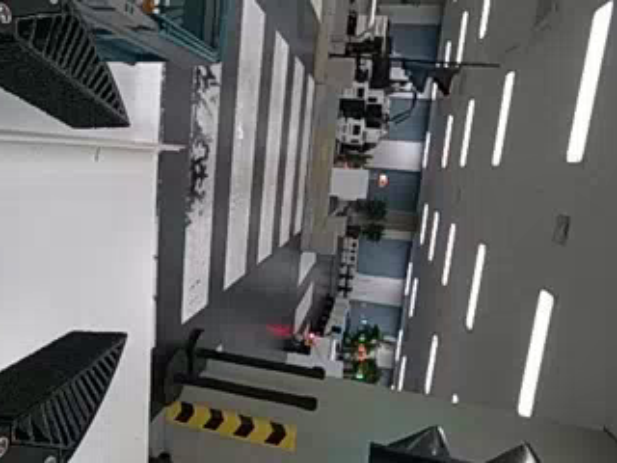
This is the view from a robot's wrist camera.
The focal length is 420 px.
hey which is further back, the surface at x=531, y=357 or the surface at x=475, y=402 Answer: The surface at x=475, y=402.
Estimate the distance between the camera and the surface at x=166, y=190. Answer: About 2.16 m.
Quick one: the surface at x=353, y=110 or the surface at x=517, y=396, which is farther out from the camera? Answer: The surface at x=353, y=110, it's more distant.
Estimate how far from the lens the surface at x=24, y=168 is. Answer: 0.37 m, roughly.
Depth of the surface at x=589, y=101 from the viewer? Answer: Looks like 3.54 m.
